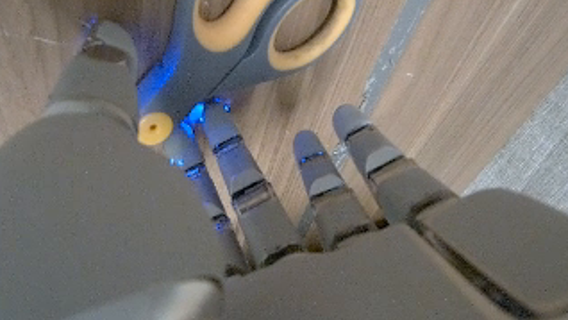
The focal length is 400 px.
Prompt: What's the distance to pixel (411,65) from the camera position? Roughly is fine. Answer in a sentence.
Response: Pixel (411,65) sits 10in from the camera.

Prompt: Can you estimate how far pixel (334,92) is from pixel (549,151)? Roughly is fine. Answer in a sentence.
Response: Going straight from pixel (549,151) to pixel (334,92) covers 12in.

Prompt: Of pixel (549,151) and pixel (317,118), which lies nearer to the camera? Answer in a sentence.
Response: Between pixel (317,118) and pixel (549,151), the nearer to the camera turns out to be pixel (317,118).

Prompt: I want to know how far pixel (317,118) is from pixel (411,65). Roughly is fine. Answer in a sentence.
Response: The distance separating pixel (317,118) and pixel (411,65) is roughly 3in.

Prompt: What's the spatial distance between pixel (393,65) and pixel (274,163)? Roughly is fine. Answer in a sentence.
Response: The 3D distance between pixel (393,65) and pixel (274,163) comes to 4in.

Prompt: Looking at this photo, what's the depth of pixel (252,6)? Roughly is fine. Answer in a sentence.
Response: From where the picture was taken, pixel (252,6) is about 6in away.

